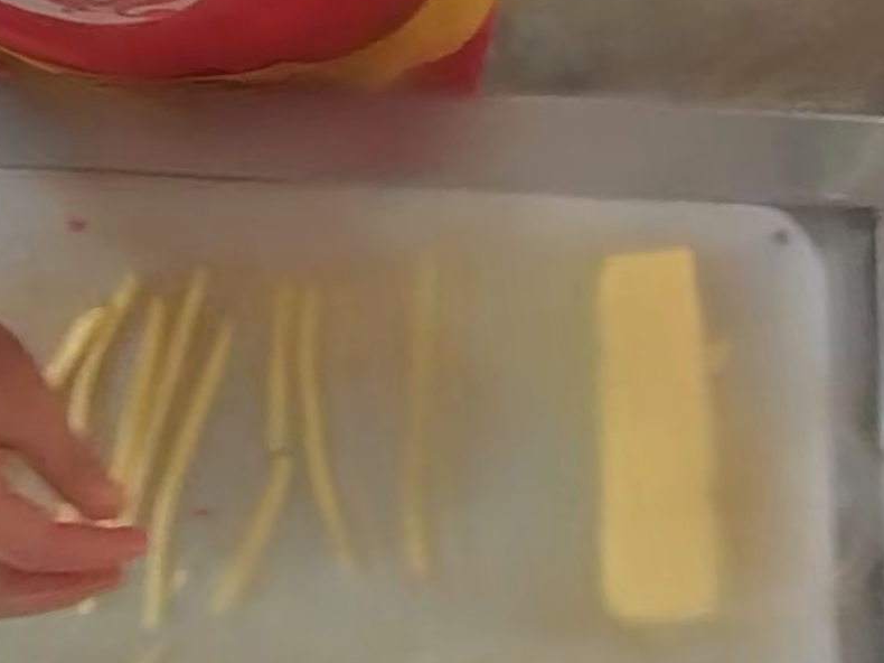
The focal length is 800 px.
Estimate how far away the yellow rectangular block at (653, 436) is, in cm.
37.4
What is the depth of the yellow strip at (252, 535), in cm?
37.4
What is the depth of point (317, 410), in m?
0.377
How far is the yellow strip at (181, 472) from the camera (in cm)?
37.9
